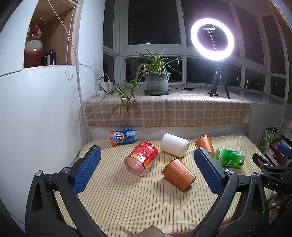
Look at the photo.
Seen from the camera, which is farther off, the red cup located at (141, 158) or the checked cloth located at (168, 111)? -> Farther: the checked cloth
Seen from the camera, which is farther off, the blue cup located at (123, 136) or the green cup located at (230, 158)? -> Farther: the blue cup
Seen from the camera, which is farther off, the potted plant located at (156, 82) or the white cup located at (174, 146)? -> Farther: the potted plant
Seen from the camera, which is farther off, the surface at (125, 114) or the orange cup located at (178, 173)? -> Farther: the surface at (125, 114)
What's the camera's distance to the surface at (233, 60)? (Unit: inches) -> Approximately 37.8 in.
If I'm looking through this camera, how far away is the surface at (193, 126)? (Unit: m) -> Estimated at 0.497 m.
